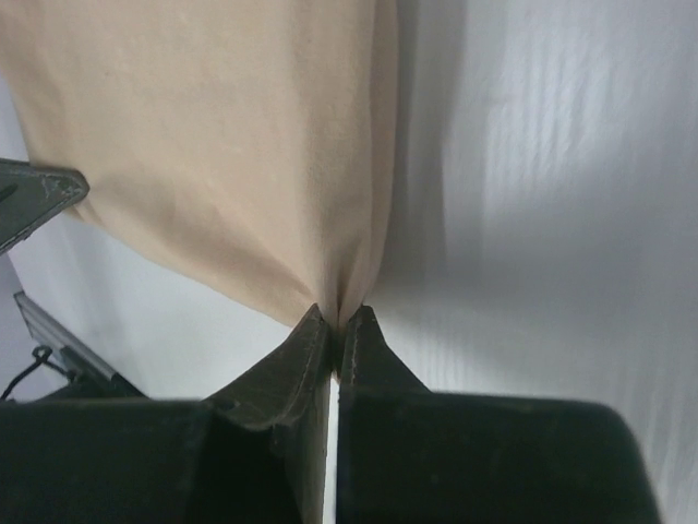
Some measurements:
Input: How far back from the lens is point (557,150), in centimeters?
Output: 10.1 cm.
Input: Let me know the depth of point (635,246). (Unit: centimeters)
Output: 9.8 cm.
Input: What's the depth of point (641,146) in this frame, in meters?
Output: 0.090 m.
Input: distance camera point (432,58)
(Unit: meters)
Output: 0.113 m.
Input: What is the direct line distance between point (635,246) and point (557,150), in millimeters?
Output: 26 mm.
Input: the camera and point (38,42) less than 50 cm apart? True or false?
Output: True.
